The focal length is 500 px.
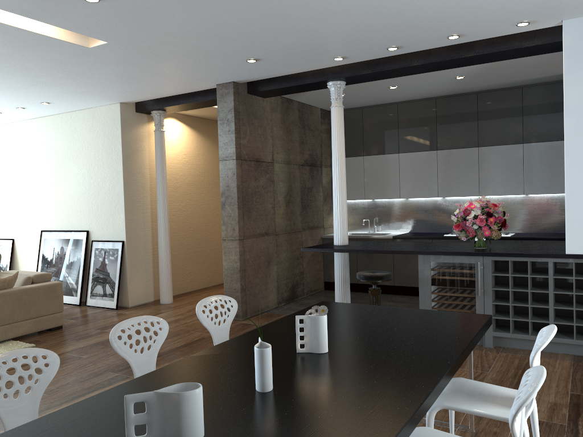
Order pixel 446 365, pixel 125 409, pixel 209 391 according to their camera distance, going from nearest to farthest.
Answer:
pixel 125 409, pixel 209 391, pixel 446 365

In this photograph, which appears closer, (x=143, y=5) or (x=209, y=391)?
(x=209, y=391)

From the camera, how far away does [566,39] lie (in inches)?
174

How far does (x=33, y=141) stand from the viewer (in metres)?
8.40

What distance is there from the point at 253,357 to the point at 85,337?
4060 mm

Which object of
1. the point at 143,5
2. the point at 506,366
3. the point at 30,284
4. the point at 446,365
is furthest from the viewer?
the point at 30,284

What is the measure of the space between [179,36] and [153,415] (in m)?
3.73

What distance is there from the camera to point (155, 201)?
789 centimetres

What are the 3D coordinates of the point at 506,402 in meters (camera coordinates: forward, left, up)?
(2.56, -1.09, -0.93)

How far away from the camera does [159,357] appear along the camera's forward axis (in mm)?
4940

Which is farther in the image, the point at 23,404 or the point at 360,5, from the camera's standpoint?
the point at 360,5

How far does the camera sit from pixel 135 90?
6599mm

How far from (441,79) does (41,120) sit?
6282 millimetres

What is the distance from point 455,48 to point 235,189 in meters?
2.98

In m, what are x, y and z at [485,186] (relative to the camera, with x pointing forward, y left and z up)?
(7.35, -2.82, 0.46)

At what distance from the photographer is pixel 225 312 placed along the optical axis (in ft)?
21.3

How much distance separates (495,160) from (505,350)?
336cm

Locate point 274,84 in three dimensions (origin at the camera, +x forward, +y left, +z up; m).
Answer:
(6.30, 0.21, 1.67)

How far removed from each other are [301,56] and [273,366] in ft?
12.5

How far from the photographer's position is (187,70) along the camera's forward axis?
18.7 ft

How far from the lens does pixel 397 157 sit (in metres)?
8.00

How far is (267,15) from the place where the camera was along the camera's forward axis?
13.4ft
